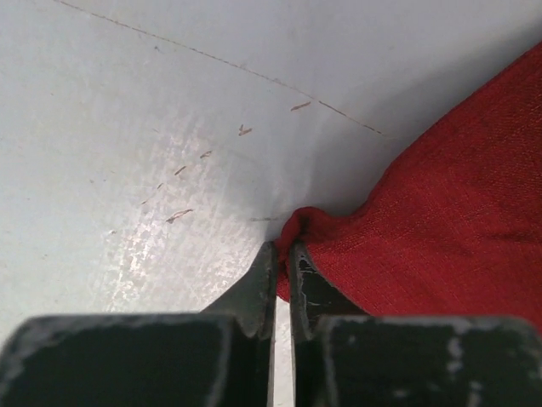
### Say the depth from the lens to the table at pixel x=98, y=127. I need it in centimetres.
Roughly 11.5 centimetres.

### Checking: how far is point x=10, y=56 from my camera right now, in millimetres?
Roughly 101 millimetres.

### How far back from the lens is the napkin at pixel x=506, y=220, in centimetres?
Roughly 13.3 centimetres.

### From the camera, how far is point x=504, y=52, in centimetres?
Roughly 10.2 centimetres.

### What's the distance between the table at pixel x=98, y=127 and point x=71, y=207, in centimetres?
Roughly 3.7 centimetres.

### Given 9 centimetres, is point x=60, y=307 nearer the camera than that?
No.

